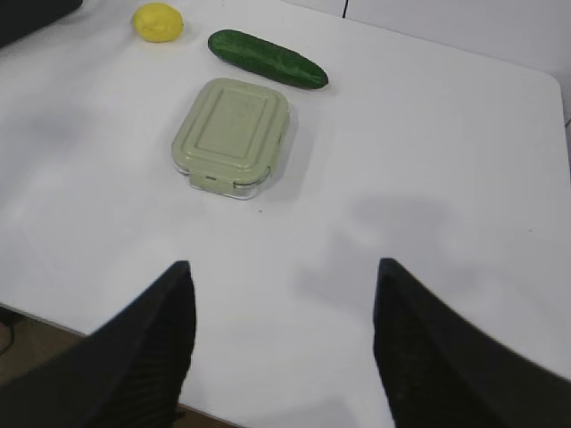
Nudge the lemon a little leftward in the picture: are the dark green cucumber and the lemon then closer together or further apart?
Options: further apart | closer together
further apart
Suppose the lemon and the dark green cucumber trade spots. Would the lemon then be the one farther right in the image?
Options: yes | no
yes
